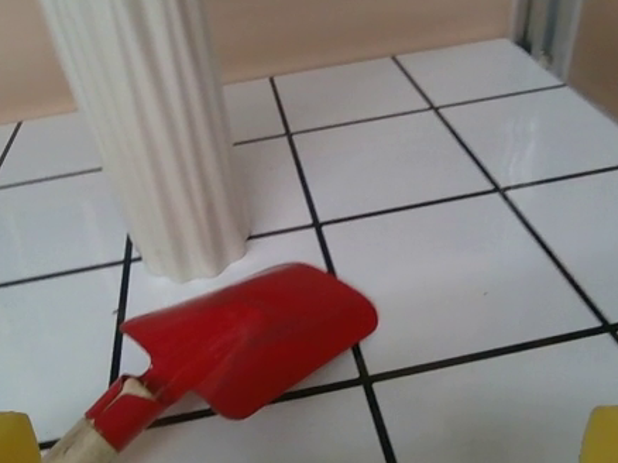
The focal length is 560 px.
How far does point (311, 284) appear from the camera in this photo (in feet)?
0.80

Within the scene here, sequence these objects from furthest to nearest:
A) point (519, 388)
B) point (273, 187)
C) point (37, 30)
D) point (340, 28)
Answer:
point (340, 28), point (37, 30), point (273, 187), point (519, 388)

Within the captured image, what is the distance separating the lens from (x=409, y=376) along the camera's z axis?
215 millimetres

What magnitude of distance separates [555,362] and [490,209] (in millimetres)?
97

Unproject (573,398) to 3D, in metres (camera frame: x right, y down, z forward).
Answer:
(0.095, 0.060, 0.201)

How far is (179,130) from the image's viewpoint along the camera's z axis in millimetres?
217

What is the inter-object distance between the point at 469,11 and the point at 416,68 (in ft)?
0.33

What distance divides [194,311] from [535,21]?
1.321ft

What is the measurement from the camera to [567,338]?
22.2 centimetres

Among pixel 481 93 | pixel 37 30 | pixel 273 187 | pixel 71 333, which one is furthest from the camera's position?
pixel 37 30

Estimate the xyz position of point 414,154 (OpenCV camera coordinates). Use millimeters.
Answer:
(63, -46, 337)

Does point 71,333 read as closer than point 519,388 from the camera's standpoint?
No

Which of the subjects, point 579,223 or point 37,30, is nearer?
point 579,223

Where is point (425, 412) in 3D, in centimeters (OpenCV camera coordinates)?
(4.2, 6.6, 20.2)

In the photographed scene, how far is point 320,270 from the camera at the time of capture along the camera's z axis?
26.5 cm

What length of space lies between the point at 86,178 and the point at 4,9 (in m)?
0.17

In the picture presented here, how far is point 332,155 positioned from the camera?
34.5 centimetres

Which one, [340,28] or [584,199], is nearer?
[584,199]

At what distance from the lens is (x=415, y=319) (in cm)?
23.7

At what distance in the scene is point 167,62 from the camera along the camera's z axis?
0.20 metres

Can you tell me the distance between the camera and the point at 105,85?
0.20 meters

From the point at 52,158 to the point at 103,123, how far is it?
0.619 feet
